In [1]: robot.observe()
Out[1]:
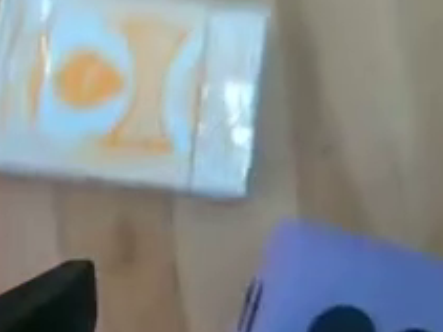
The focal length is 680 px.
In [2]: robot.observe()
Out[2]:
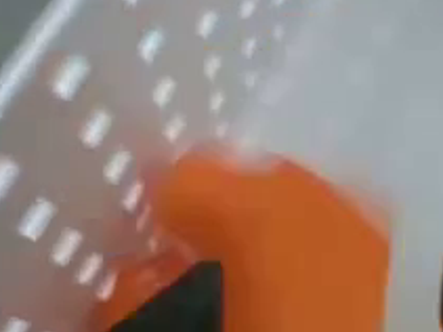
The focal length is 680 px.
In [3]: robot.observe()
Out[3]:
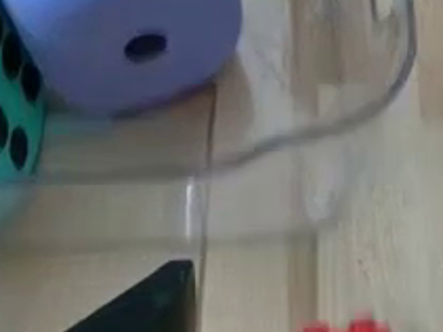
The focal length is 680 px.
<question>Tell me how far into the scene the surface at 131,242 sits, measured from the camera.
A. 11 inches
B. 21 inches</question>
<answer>A</answer>
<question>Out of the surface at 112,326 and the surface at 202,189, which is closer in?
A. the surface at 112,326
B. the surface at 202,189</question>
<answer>A</answer>
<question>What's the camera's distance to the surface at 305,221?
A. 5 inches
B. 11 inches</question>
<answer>B</answer>
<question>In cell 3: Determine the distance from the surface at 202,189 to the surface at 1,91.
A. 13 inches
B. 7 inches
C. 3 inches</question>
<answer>C</answer>
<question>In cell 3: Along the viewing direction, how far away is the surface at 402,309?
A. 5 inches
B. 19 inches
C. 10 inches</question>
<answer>C</answer>
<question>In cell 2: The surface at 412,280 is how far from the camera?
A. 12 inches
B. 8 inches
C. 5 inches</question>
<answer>B</answer>
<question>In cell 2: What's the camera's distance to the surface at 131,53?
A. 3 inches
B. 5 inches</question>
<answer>B</answer>
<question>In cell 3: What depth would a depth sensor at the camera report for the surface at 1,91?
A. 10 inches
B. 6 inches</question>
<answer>A</answer>
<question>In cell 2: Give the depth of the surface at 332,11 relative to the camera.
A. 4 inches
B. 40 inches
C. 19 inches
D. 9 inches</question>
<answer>D</answer>
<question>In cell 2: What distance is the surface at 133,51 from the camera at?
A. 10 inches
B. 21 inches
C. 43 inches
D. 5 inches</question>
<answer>D</answer>
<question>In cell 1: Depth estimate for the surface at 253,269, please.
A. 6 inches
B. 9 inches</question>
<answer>B</answer>
